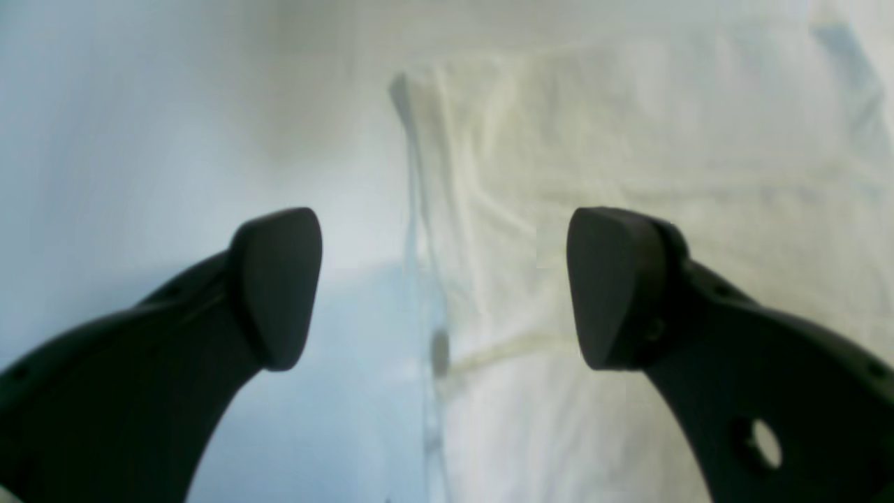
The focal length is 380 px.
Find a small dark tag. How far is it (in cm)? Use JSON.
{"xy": [439, 352], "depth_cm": 16.3}
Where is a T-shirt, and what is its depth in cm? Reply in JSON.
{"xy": [628, 139], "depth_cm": 17.9}
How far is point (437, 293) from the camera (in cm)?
16.7
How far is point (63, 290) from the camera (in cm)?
16.6
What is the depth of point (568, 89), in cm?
18.3
